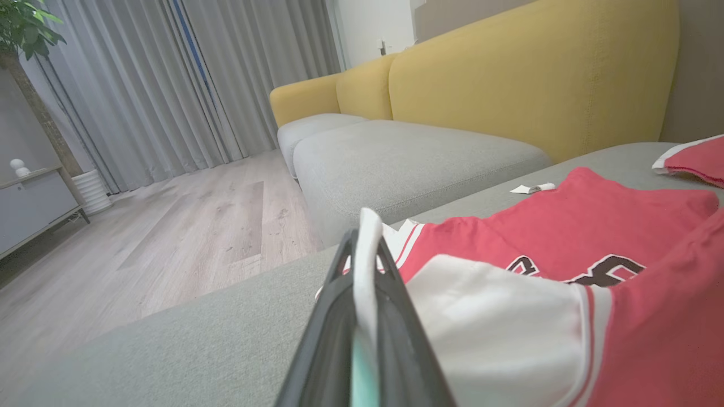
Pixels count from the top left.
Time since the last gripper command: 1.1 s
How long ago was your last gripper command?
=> 1.1 seconds ago
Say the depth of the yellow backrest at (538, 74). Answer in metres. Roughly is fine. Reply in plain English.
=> The camera is 0.7 m from the yellow backrest at (538, 74).
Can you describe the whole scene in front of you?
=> I'm looking across a living room with a grey and yellow sofa, a light wood floor and grey curtains at the back. Red and white clothing lies on the grey upholstery in front of me, and a plant stands beside a low cabinet on the left. My dark gripper reaches in from the bottom of the view.
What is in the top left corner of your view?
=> A leafy green plant
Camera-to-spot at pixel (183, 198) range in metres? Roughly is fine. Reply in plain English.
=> Maybe 2.2 m.
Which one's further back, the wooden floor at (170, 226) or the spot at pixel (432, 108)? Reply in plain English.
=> That would be the wooden floor at (170, 226).
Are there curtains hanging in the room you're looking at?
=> Yes, long curtains hang at the back of the room.
